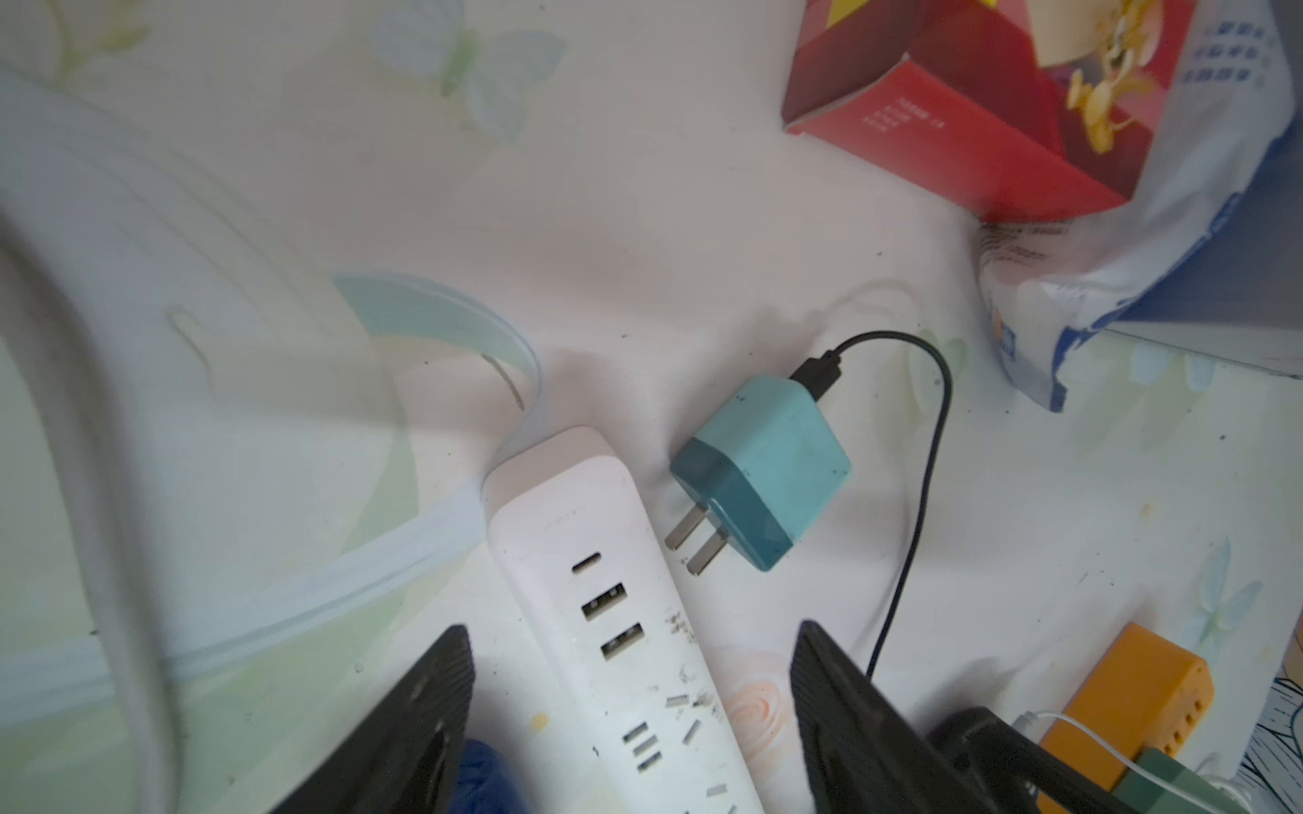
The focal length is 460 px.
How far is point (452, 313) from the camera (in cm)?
12.4
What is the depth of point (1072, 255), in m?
0.15
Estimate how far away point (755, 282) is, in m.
0.15
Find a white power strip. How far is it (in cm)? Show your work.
Location: (572, 540)
Edge pixels: (553, 667), (684, 613)
Size in pixels = √((684 - 553)² + (667 - 613)²) = 142 px
Real size ≈ 4.0 cm
Distance = focal length × real size / size in pixels = 460 × 4.0 / 142 = 13.0 cm
